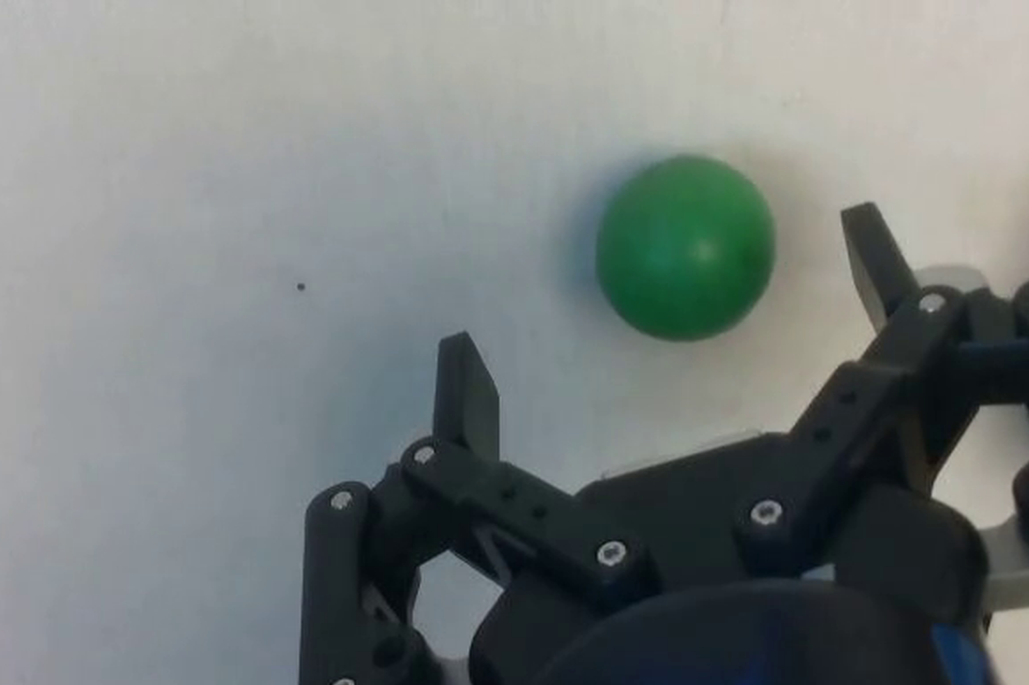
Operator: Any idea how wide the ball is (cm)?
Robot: 4cm
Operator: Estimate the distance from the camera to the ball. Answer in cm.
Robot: 24cm
